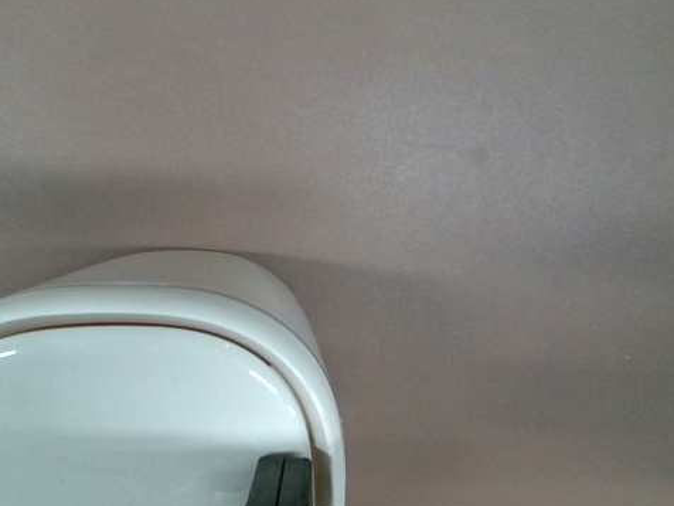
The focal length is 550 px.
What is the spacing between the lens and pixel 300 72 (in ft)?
0.90

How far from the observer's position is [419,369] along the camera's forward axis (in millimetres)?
301

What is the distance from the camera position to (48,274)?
0.28 meters

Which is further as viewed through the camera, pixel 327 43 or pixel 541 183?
pixel 541 183

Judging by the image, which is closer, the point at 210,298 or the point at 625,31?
the point at 210,298

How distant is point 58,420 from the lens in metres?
0.15

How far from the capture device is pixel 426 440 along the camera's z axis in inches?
12.13

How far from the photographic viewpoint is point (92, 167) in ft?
0.89

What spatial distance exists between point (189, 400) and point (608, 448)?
27.6 cm

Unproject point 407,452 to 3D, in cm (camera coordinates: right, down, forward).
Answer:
(4.0, 11.5, 30.8)

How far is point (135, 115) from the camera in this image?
0.881 feet

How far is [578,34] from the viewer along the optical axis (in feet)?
0.93

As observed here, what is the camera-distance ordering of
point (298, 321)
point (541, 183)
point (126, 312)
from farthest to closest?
1. point (541, 183)
2. point (298, 321)
3. point (126, 312)

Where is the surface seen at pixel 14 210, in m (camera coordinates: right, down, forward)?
(-0.161, -0.021, 0.270)

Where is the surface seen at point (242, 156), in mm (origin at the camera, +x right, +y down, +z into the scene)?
(-47, -48, 276)

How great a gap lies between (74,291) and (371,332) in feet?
0.58

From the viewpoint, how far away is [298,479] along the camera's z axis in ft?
0.44

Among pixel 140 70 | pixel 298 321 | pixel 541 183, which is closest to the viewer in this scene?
pixel 298 321

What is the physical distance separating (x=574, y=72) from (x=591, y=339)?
14.4 cm

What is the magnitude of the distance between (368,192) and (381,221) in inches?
0.66

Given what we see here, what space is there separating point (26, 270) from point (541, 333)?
278mm

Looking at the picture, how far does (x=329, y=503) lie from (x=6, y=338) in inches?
4.03

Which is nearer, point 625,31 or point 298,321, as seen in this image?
point 298,321
